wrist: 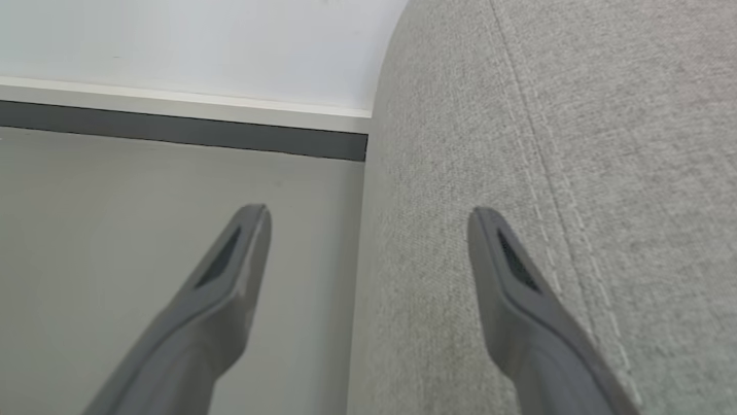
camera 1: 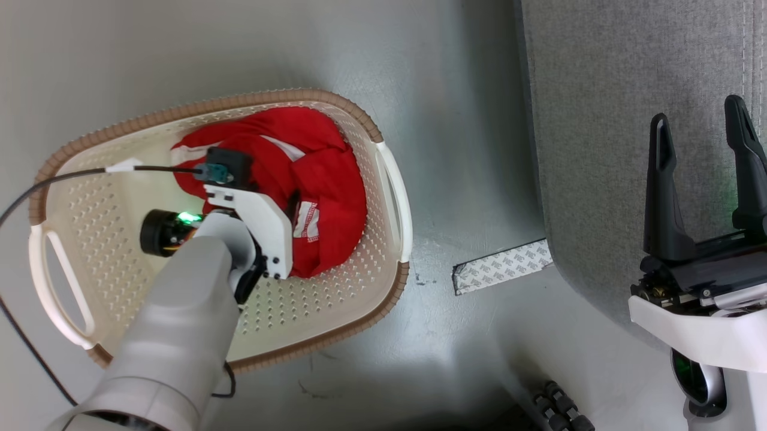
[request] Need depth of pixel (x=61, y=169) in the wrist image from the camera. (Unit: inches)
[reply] 21.1 in
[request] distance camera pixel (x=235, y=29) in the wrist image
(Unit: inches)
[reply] 19.0 in
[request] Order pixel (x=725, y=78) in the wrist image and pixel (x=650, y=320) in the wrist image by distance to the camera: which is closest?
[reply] Pixel (x=650, y=320) in the wrist image
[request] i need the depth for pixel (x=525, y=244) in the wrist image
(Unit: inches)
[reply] 4.9 in
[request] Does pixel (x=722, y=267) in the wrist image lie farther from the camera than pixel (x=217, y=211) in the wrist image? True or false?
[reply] False
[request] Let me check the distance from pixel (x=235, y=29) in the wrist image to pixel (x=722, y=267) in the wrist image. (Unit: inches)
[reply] 18.6 in
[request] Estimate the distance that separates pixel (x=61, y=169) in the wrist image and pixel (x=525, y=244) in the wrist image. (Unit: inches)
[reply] 21.7 in
